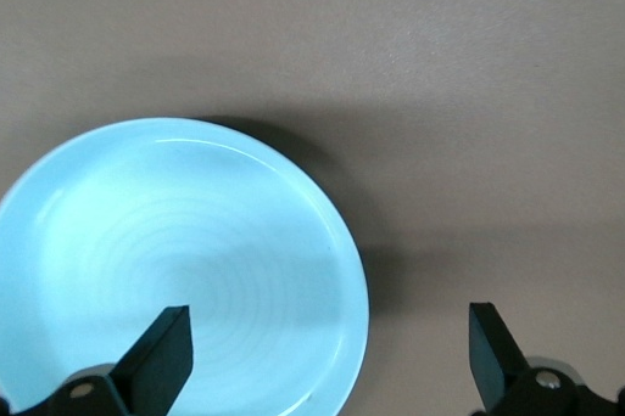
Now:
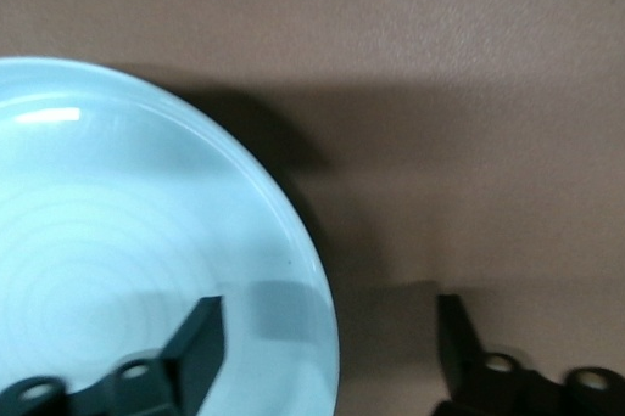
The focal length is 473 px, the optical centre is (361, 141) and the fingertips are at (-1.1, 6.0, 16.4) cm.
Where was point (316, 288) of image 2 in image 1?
[348, 258]
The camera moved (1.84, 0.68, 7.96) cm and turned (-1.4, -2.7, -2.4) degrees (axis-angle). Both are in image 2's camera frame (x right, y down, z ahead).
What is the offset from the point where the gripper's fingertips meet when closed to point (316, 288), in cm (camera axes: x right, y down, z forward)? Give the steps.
In image 1: (348, 258)
Lens distortion: small
Corrected for the turn = (348, 258) rotated by (1.4, 2.7, 2.4) degrees = (366, 246)
Shift in x = 366 - 316 = 50 px
Pixels from centre = 366 - 361 = 5 px
Depth = (focal length * move right - pixels from centre * move ahead) / shift = (473 * 1.84 - 5 * 7.96) / 50 = (870.32 - 39.8) / 50 = 830.52 / 50 = 16.6 cm
Right of the camera = (x - centre x) * depth / focal length = (316 - 361) * 16.6 / 473 = -1.6 cm
Down from the camera = (y - centre y) * depth / focal length = (288 - 141) * 16.6 / 473 = 5.2 cm
Offset = (right, down, depth) - fingertips = (-1.6, 5.2, 16.6) - (-1.1, 6.0, 16.4) = (-0.5, -0.8, 0.2) cm
Between the fingers? yes
